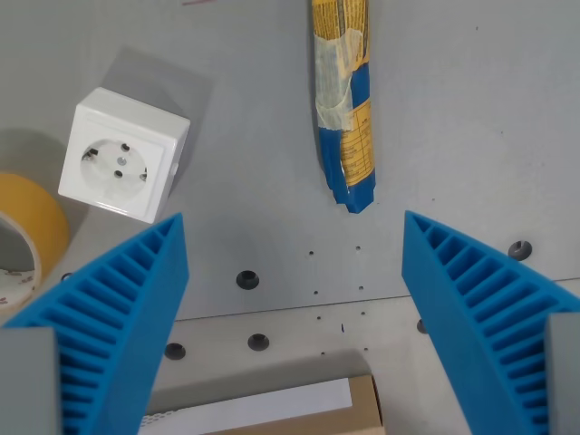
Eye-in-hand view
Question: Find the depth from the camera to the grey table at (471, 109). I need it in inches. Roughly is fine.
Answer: Its depth is about 15in.

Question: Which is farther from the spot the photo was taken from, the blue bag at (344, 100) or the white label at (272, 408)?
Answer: the white label

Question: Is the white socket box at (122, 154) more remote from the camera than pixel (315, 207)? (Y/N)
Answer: N

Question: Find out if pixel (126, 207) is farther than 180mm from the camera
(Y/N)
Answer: Y

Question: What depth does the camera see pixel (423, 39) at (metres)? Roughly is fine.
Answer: I'd estimate 0.36m.

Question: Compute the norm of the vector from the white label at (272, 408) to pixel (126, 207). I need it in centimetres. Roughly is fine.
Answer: Just about 22cm.

